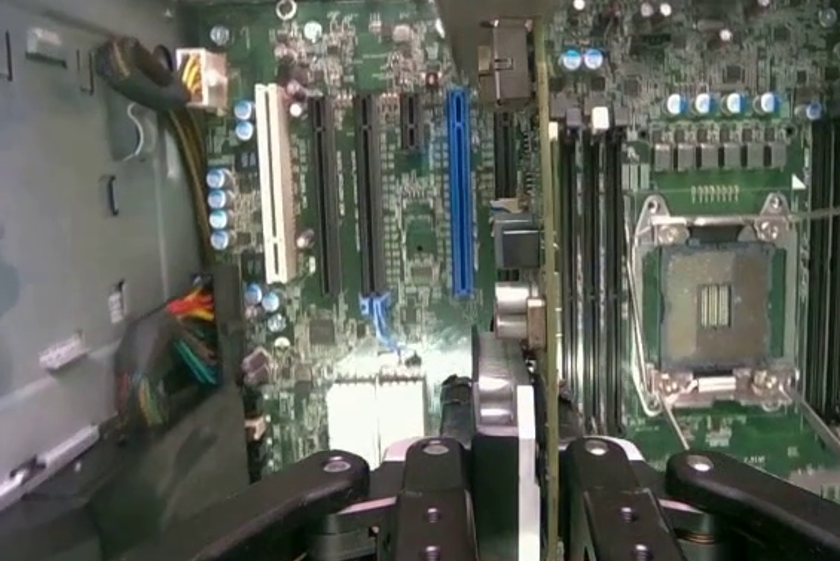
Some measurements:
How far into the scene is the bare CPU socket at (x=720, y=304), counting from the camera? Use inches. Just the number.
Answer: 11
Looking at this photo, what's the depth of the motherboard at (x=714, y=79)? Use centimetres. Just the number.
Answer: 26
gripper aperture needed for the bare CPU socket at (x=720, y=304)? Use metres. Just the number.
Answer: 0.05
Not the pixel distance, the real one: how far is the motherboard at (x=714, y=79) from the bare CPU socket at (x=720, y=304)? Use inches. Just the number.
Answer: 4
